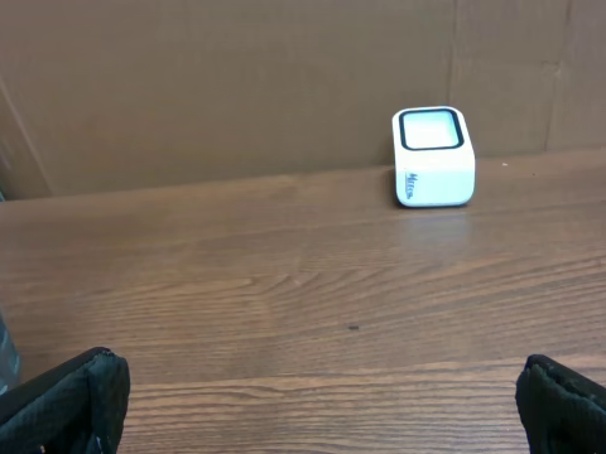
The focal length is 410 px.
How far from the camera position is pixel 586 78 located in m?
0.537

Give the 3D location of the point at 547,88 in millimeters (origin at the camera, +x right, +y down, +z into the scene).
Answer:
(337, -191, 548)

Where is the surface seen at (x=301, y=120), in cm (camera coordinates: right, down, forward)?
(-0.2, -15.7, 60.6)

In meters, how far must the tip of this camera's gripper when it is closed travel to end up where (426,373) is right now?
0.219

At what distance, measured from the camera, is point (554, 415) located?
0.079 meters

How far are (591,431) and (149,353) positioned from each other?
32.6cm

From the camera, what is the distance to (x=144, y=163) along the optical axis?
0.670 meters

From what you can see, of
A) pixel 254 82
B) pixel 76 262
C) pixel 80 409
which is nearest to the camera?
pixel 80 409

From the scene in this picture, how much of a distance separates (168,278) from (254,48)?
13.09 inches

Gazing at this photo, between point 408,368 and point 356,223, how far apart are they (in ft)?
0.701

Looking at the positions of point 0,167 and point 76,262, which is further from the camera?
point 0,167

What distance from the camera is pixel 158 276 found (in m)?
0.429

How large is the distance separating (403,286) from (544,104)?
1.270ft

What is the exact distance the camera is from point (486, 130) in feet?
1.920

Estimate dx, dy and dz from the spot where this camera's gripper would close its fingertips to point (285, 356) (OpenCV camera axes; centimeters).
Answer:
(-1.6, 6.5, 22.0)

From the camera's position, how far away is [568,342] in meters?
0.291

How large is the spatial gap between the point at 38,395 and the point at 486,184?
535mm

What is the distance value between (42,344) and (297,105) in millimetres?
423

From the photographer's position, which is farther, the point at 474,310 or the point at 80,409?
the point at 474,310

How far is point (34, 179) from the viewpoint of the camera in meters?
0.710

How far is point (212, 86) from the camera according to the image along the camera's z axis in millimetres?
593

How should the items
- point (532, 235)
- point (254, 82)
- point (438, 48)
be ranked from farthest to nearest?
point (254, 82) > point (438, 48) > point (532, 235)

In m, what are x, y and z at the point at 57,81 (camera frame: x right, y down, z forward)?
(-0.361, -0.214, 0.614)

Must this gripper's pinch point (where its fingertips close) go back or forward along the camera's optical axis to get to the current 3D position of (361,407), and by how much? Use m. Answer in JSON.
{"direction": "forward", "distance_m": 0.173}

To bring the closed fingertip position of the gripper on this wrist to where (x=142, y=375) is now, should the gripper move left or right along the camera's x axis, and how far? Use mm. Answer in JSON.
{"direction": "left", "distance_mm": 126}

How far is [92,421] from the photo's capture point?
87 mm

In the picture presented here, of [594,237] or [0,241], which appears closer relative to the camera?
[594,237]
